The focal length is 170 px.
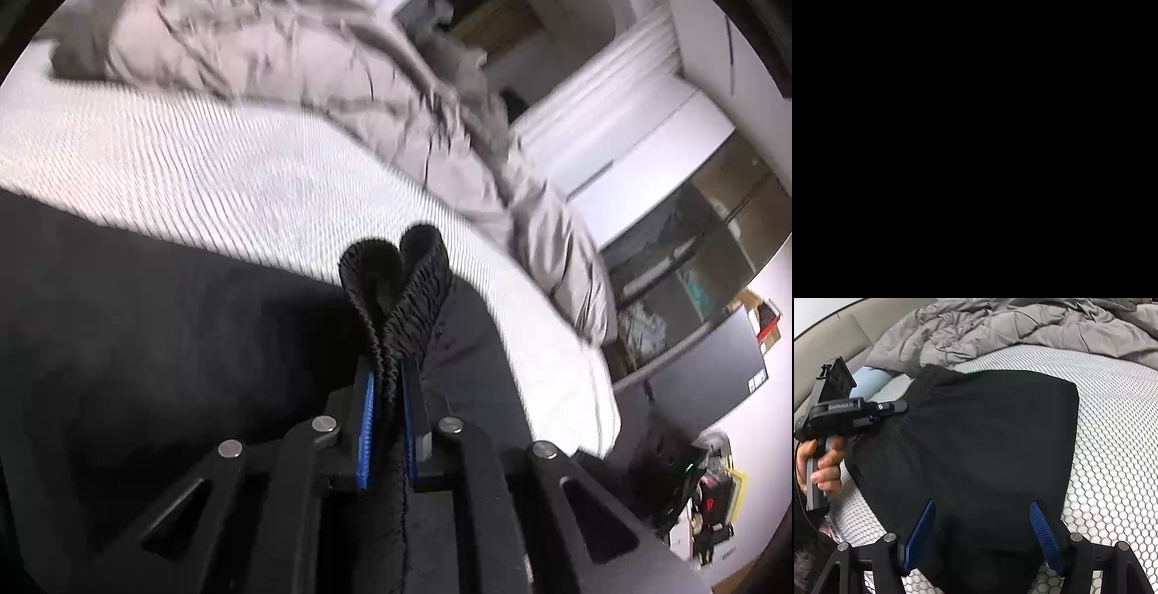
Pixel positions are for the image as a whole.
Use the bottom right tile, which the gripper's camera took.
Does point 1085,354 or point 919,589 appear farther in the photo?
point 1085,354

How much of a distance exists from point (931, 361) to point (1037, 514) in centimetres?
64.8

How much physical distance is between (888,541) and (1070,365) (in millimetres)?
446

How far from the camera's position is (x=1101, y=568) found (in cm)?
4.8

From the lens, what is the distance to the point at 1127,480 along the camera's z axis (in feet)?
0.434

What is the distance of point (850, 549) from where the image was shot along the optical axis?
5.6cm

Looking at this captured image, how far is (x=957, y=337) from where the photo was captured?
2.000 ft

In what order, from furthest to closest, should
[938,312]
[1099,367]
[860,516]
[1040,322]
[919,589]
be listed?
[938,312] > [1040,322] > [1099,367] > [860,516] > [919,589]

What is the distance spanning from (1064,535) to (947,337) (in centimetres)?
75.5

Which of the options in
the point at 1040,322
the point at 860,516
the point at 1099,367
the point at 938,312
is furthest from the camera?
the point at 938,312

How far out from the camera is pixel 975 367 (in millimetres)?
491

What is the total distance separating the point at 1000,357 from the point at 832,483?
53.3cm

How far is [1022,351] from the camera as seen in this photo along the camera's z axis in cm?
47.4

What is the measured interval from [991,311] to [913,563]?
2.829ft

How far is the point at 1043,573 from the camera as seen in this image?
0.116 metres

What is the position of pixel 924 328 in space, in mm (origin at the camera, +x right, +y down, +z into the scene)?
(-243, -557, 655)

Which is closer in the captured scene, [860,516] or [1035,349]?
[860,516]

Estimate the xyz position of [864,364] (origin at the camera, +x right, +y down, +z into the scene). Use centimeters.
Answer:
(-59.2, -44.2, 70.9)

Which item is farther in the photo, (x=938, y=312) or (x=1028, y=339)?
(x=938, y=312)

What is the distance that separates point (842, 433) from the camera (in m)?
0.203

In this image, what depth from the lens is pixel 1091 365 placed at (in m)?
0.310

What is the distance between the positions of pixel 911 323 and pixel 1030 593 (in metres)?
1.040

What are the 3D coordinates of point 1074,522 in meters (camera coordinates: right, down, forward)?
(0.092, 0.070, 0.132)
